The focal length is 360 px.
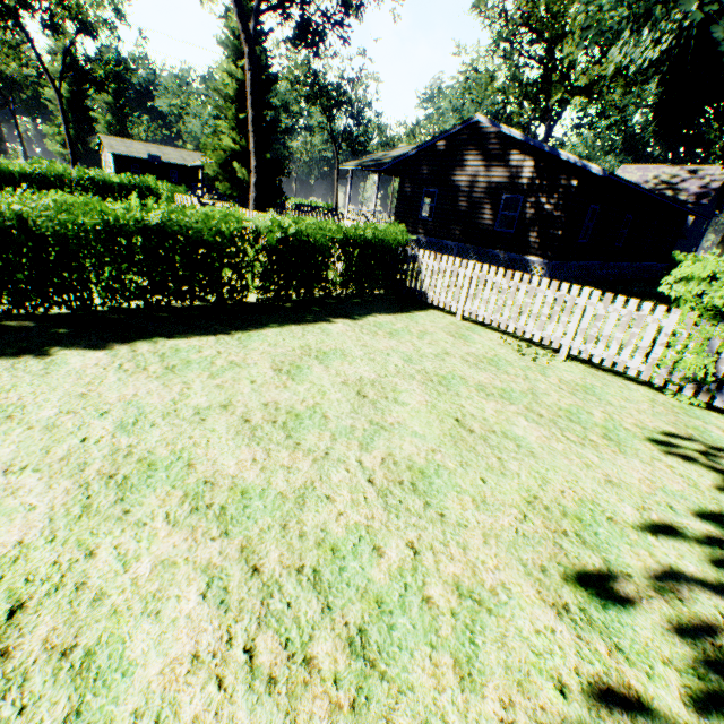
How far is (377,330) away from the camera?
729 centimetres

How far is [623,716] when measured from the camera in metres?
1.90

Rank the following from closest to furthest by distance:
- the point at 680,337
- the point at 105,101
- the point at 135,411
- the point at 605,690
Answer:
the point at 605,690 → the point at 135,411 → the point at 680,337 → the point at 105,101

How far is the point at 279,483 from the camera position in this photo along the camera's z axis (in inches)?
123

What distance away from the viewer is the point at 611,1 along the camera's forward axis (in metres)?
15.4

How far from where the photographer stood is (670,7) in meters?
15.0

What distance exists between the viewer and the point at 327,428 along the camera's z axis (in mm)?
3963

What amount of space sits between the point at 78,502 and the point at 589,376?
7257 mm

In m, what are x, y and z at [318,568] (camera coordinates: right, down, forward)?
(-0.29, 1.39, 2.45)

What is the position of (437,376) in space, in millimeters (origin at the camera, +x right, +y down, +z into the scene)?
(1166, 219, 5609)

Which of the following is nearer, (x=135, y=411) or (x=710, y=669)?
(x=710, y=669)

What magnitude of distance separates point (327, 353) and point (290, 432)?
2274mm

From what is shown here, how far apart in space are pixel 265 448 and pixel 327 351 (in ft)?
8.83

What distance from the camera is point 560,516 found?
125 inches

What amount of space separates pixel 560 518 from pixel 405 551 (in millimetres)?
1494

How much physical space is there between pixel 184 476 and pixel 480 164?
1936 cm

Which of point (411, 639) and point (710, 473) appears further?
point (710, 473)

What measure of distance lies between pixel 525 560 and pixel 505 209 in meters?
29.2

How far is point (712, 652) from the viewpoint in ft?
7.41

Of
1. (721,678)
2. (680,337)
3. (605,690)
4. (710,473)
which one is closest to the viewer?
(605,690)

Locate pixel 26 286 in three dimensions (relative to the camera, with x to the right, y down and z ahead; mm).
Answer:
(-4658, -1045, 5027)

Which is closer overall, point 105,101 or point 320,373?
point 320,373

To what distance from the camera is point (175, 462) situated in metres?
3.20
